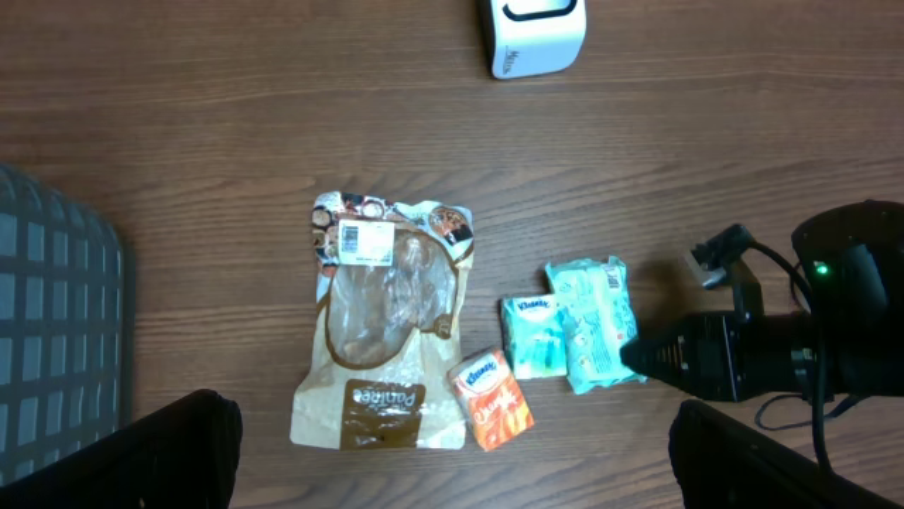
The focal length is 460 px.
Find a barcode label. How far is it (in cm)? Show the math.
Location: (365, 242)
Opposite edges: (337, 241), (394, 244)
Apparent size = √((394 − 337)² + (244 − 241)²) = 57 px
Physical size ≈ 5.0 cm
Depth = focal length × physical size / apparent size = 460 × 5.0 / 57 = 40.4 cm
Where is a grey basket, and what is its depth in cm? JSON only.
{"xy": [48, 325], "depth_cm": 29.0}
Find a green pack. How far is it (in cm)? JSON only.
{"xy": [596, 318], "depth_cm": 42.4}
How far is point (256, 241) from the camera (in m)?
0.435
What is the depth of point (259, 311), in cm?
42.6
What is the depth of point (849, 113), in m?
0.503
